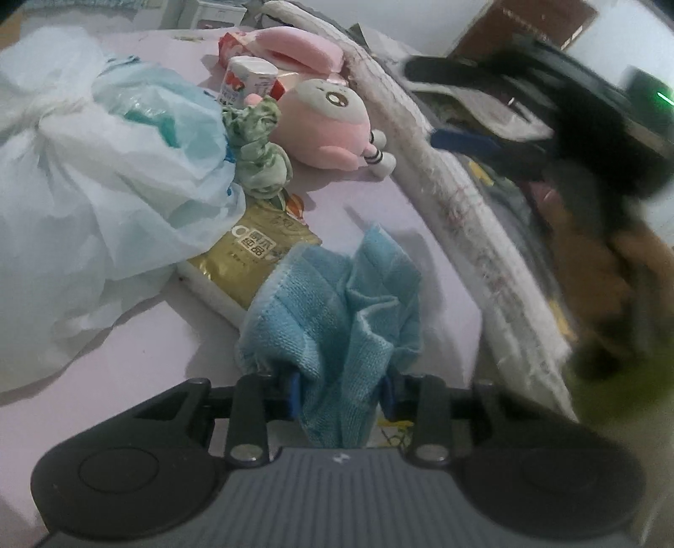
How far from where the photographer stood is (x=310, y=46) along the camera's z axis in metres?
0.270

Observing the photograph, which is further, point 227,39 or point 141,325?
point 227,39

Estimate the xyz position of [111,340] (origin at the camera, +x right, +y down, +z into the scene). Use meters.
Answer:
(-0.114, 0.026, 0.123)

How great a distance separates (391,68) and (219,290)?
0.491m

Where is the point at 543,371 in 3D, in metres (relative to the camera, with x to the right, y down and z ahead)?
(0.192, 0.081, 0.247)

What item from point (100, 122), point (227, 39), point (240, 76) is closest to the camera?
point (100, 122)

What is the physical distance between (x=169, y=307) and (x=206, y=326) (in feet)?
0.075

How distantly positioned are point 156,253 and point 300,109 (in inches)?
7.17

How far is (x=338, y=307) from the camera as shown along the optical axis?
0.129m

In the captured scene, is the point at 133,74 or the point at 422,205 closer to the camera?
the point at 133,74

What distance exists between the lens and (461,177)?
0.308 meters

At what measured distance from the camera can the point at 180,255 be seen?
0.129 meters

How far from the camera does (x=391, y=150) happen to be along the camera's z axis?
32.2 cm

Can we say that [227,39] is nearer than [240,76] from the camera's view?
No

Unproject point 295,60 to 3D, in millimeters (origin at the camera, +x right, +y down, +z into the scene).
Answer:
(-53, -255, 284)

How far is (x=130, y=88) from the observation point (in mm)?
102

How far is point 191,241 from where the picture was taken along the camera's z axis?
133mm

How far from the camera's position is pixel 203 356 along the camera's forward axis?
14.8 cm

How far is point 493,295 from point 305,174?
0.211m

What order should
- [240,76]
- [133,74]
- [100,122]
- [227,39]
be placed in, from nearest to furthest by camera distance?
1. [100,122]
2. [133,74]
3. [240,76]
4. [227,39]

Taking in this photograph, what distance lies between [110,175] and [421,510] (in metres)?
0.140

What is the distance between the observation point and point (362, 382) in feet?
0.354

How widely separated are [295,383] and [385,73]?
15.48 inches
